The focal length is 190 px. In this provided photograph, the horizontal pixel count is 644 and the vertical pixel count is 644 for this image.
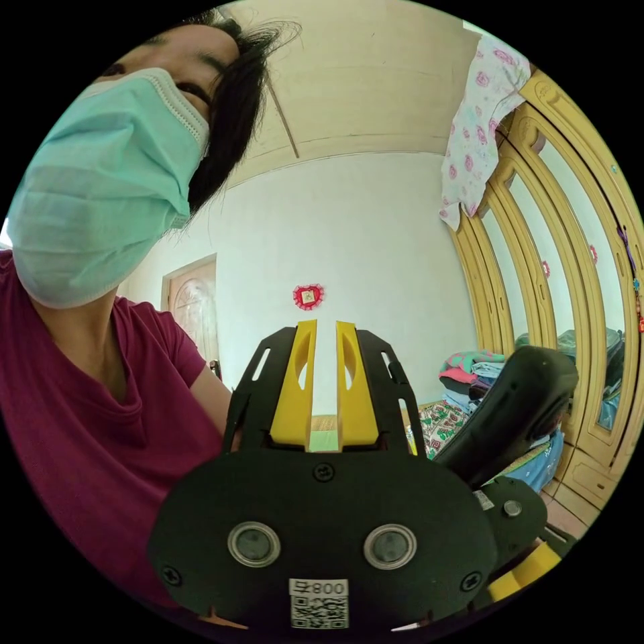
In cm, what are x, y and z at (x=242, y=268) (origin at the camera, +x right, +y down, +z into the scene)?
(-112.7, -79.4, 240.9)

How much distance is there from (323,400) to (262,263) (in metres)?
1.866

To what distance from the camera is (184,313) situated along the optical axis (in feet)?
8.782

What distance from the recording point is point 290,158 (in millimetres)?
2340

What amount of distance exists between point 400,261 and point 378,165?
1631mm

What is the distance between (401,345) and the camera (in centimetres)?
197.5

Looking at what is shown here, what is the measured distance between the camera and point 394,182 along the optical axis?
2.077 metres

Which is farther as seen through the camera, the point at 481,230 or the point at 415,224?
the point at 415,224

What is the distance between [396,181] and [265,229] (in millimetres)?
1953

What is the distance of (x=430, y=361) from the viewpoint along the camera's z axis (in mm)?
1906

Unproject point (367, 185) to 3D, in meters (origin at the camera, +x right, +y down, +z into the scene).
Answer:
(0.598, -1.931, 2.151)

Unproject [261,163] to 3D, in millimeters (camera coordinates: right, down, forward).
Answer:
(-1052, -2716, 2374)

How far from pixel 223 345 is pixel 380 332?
79.95 inches

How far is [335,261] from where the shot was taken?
7.129 ft

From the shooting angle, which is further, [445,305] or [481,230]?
[445,305]

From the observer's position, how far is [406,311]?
6.542 ft

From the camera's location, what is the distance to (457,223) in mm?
1614

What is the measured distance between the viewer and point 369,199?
84.17 inches

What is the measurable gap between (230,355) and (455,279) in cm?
299.1

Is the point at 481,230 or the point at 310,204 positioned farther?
the point at 310,204

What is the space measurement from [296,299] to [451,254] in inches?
78.27
